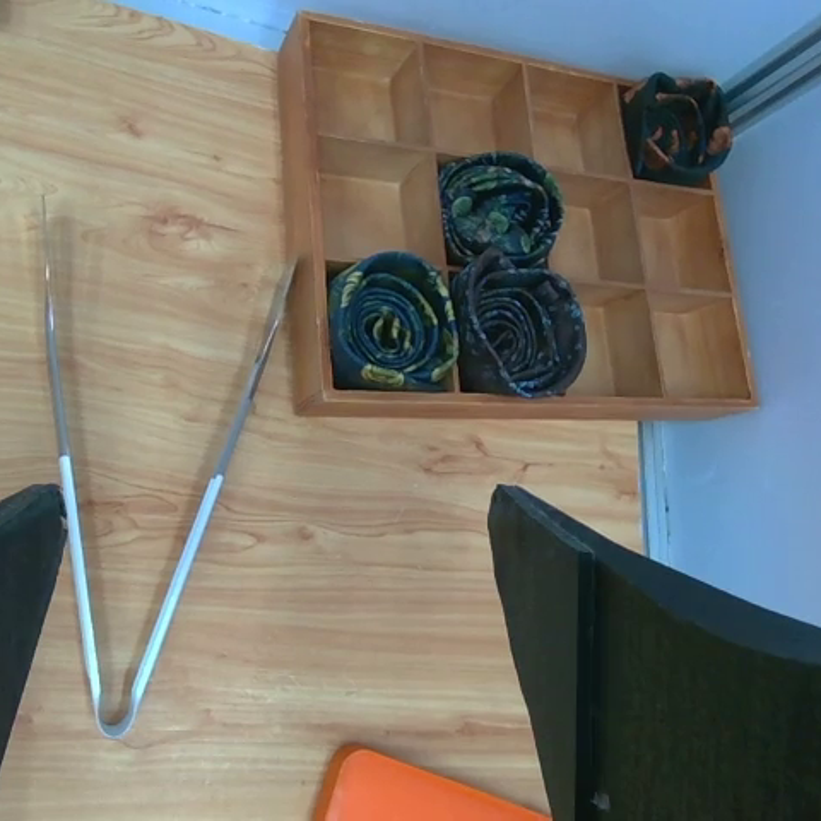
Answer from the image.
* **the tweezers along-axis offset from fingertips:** 40 mm
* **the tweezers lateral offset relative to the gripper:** 94 mm left
